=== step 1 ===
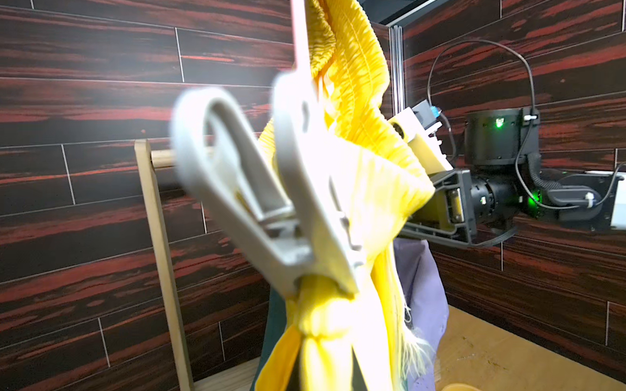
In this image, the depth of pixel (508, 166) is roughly 11.3 inches.
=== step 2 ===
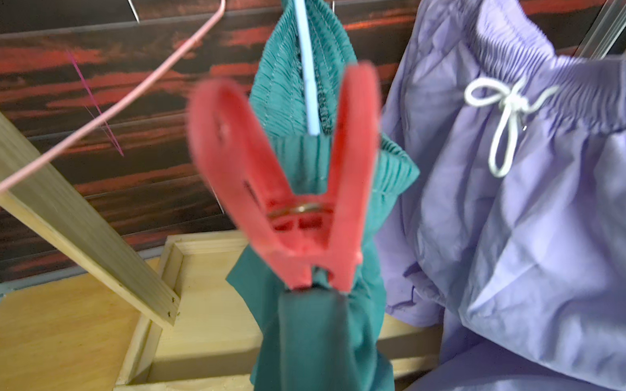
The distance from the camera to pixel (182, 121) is 15.2 inches.
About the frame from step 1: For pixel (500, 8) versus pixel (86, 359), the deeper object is pixel (500, 8).
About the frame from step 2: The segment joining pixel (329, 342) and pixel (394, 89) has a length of 14.5 inches.
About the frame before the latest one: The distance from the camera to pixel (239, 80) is 26.6 inches.
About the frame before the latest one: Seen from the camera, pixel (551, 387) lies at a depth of 23.2 inches.
